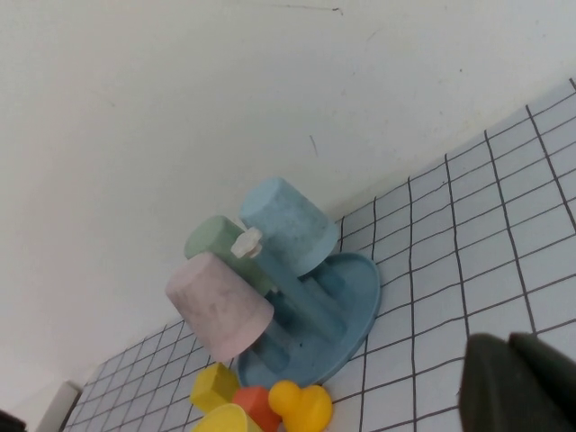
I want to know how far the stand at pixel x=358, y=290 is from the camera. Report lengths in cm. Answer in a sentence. The stand at pixel x=358, y=290 is at a depth of 49.3 centimetres.
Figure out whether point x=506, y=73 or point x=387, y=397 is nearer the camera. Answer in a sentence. Depth-wise, of point x=387, y=397 and point x=506, y=73, the nearer is point x=387, y=397.
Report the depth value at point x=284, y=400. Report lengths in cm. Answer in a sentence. Point x=284, y=400 is at a depth of 40.8 centimetres.
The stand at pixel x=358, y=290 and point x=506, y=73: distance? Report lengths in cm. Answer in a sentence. A straight line from the stand at pixel x=358, y=290 to point x=506, y=73 would be 24.9 centimetres long.
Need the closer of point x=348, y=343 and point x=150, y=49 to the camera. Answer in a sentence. Comparing point x=348, y=343 with point x=150, y=49, the nearer to the camera is point x=348, y=343.
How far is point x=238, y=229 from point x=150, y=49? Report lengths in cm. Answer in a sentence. Taking depth into account, point x=238, y=229 and point x=150, y=49 are 19.9 centimetres apart.
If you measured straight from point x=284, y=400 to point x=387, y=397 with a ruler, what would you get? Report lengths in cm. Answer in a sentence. distance from point x=284, y=400 to point x=387, y=397 is roughly 7.5 centimetres
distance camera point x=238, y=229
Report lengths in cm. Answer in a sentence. Measured from the camera, point x=238, y=229 is 48.5 centimetres away.
